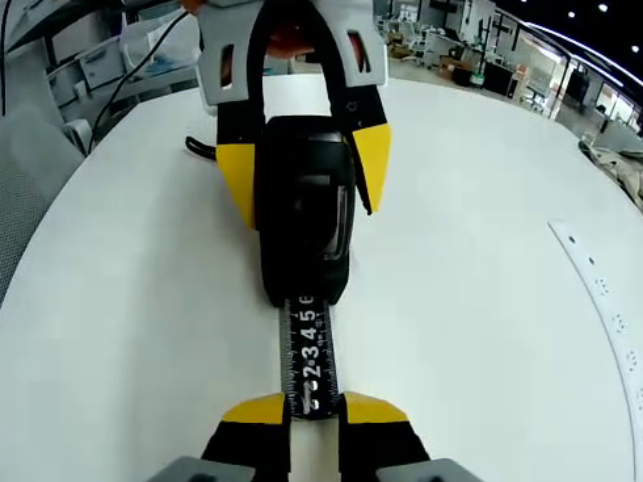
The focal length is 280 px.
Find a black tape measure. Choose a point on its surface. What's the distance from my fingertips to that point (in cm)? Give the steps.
Where the fingertips would meet: at (325, 390), depth ≈ 12.5 cm
Black tape measure: at (310, 385), depth ≈ 11.7 cm
Forward = object depth - fingertip depth = 11.7 - 12.5 = -0.8 cm
Right of the fingertips ≈ -0.7 cm
Down from the fingertips ≈ -0.7 cm
Total distance = √(forward² + right² + down²) = √((-0.8)² + (-0.7)² + (-0.7)²) = 1.3 cm
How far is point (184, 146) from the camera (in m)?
0.277
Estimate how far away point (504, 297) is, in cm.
16.2
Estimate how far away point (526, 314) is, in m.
0.154
